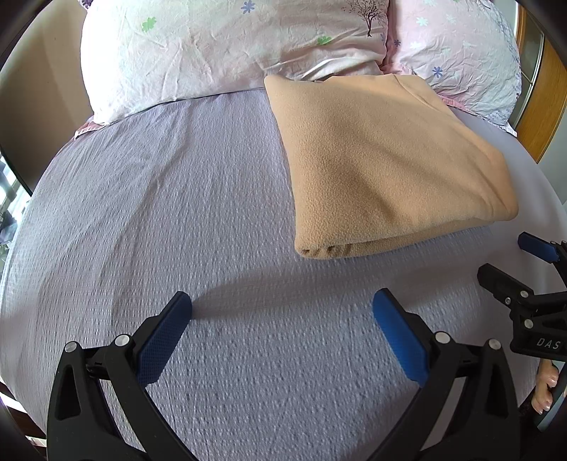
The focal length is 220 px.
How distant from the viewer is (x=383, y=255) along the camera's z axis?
14.2 centimetres

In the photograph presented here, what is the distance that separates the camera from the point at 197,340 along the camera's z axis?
0.11 meters

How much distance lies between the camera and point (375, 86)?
22.6cm

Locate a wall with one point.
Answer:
[39, 89]

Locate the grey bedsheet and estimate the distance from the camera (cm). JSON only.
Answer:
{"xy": [177, 213], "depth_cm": 15.3}

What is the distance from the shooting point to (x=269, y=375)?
0.334 feet

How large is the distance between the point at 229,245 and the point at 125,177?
153 millimetres

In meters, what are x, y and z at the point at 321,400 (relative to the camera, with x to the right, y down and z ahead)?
(0.022, 0.095, 0.094)

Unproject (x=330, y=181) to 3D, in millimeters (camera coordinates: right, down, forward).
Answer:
(30, -31, 132)

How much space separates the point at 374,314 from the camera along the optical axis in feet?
0.36

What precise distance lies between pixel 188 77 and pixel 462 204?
35.3 centimetres

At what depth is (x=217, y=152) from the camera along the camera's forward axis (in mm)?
189

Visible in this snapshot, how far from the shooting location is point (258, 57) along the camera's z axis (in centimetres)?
23.4

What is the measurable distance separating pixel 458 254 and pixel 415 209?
0.233 feet

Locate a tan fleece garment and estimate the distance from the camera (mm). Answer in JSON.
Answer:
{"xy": [383, 163], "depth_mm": 141}

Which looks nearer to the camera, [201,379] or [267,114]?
[201,379]

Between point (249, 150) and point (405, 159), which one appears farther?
point (249, 150)

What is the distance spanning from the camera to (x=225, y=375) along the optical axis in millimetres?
99

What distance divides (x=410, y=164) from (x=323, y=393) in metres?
0.17

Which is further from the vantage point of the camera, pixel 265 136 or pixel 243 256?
pixel 265 136
